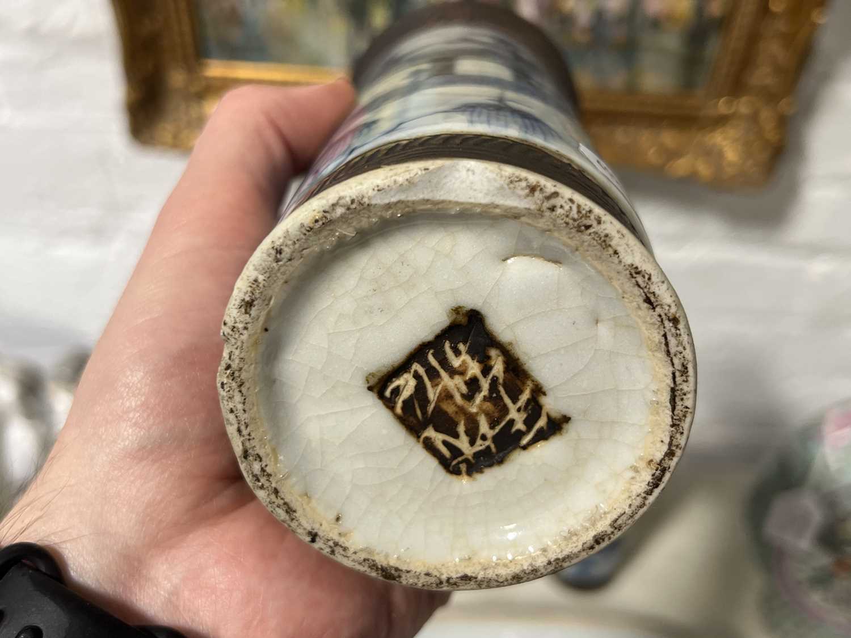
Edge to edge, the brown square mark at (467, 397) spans 28mm.
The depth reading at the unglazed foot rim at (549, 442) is 198mm.
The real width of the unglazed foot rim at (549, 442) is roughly 94mm.
